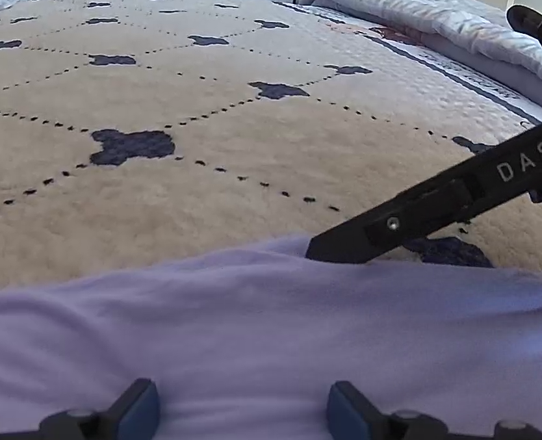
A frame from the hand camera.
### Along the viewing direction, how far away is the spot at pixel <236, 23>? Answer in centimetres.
86.8 cm.

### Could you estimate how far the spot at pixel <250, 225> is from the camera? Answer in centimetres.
24.9 cm.

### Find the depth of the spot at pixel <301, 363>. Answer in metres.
0.163 m.

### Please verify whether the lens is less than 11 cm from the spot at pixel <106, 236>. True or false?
False.

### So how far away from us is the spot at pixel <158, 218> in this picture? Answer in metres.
0.244 m.

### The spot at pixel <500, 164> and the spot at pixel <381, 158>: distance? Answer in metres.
0.204 m.

